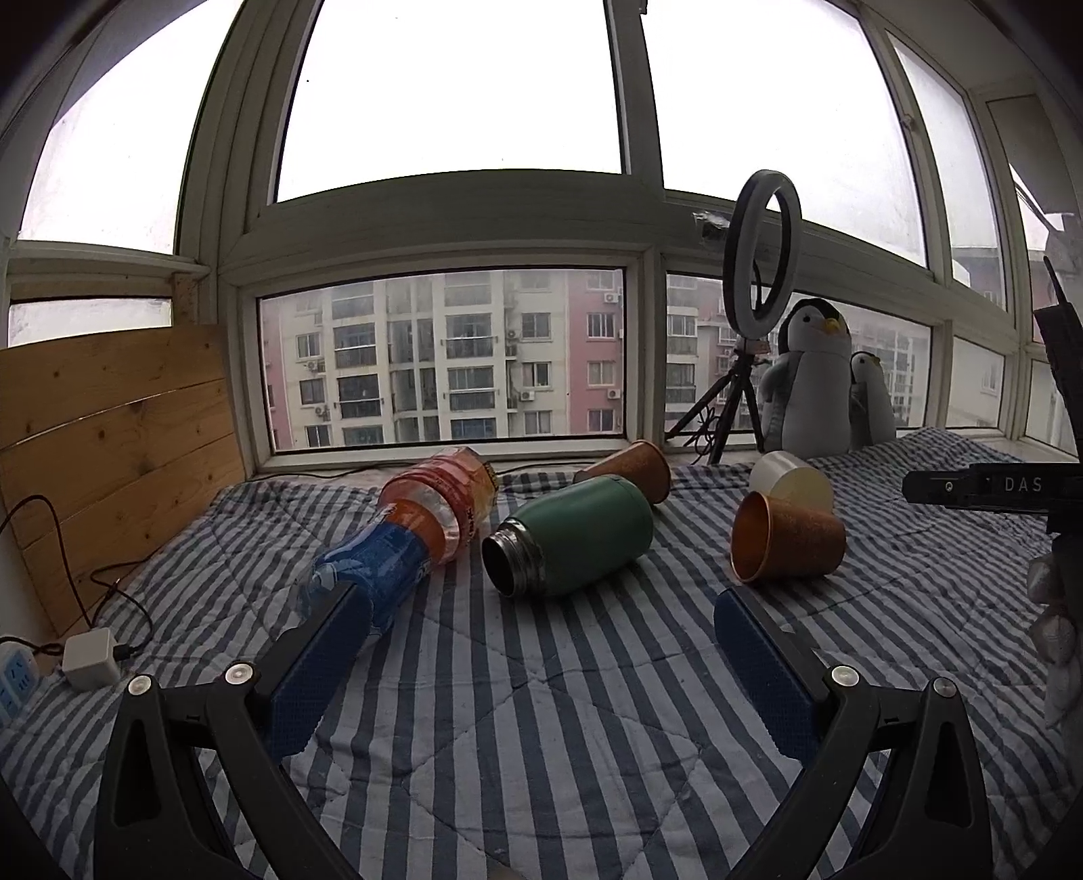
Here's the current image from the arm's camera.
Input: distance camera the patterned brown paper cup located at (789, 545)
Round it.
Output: About 26 cm from the camera.
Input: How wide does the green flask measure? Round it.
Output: Around 7 cm across.
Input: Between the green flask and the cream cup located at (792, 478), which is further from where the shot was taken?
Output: The cream cup is deeper.
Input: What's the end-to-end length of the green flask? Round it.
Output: I'd put the green flask at 14 cm.
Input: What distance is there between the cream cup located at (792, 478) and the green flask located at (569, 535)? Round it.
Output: About 22 cm apart.
